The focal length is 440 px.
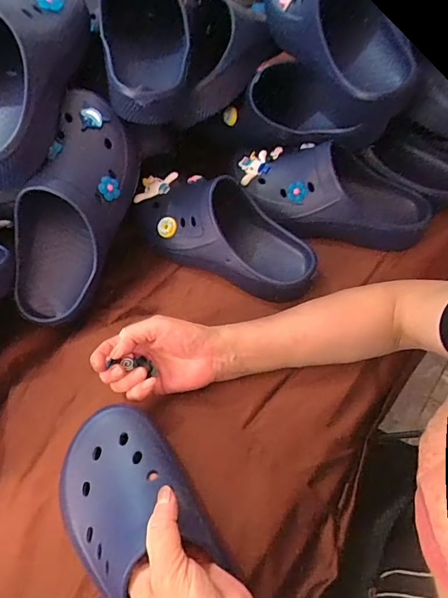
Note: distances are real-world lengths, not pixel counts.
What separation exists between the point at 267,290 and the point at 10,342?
0.30 metres

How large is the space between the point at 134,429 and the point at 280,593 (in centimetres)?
19.0

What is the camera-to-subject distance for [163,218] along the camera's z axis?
0.53 metres

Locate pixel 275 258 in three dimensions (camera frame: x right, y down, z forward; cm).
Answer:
(6.3, -4.9, 52.7)

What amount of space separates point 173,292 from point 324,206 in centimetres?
21.3

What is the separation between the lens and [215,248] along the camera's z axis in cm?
50.5

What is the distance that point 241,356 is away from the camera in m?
0.43

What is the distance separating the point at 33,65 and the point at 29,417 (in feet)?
1.16

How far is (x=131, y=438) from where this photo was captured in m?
0.38

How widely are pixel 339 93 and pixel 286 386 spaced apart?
1.194 feet

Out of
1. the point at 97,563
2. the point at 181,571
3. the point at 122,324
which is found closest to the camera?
the point at 181,571

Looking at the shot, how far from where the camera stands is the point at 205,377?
1.418 feet

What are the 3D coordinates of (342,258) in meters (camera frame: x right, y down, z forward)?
(0.153, -0.053, 0.563)

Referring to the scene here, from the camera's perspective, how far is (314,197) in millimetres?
541

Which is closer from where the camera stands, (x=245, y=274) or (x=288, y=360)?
(x=288, y=360)

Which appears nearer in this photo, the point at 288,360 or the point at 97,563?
the point at 97,563

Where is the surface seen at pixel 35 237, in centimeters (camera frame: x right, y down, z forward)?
(-21.2, -6.9, 49.2)

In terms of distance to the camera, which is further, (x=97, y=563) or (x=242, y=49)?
(x=242, y=49)

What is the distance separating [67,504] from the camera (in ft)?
1.23

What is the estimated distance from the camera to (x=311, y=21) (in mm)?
570

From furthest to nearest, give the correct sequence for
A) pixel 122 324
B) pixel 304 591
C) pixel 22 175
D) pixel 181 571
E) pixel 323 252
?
pixel 323 252 > pixel 122 324 > pixel 22 175 > pixel 304 591 > pixel 181 571

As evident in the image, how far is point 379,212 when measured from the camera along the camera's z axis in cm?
54.2

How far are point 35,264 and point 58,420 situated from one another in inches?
7.00
